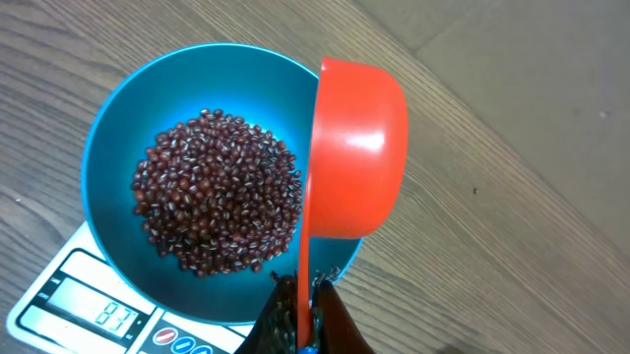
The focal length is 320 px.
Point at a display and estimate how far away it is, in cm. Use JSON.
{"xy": [82, 301], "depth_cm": 21.0}
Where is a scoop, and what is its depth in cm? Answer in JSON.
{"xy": [357, 153], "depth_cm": 9.3}
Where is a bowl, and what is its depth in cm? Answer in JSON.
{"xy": [241, 79], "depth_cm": 22.6}
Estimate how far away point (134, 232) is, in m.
0.19
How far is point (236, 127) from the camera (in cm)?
24.7
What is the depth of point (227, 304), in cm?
18.9
